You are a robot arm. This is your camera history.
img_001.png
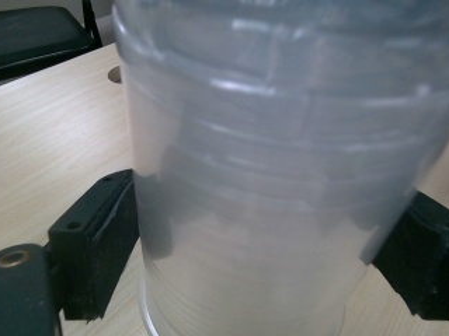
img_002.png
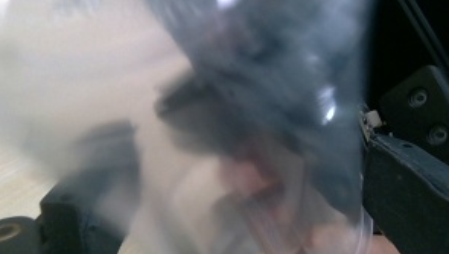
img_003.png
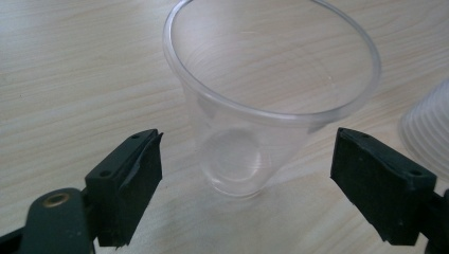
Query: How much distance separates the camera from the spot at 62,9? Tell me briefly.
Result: Estimated at 22.2 cm.
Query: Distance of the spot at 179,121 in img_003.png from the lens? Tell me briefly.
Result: Close to 16.5 cm.
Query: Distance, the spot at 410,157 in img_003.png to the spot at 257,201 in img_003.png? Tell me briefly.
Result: Just about 12.4 cm.
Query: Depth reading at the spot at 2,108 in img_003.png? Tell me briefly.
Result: I'd estimate 15.6 cm.
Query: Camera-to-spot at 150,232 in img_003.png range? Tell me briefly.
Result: It's 12.4 cm away.
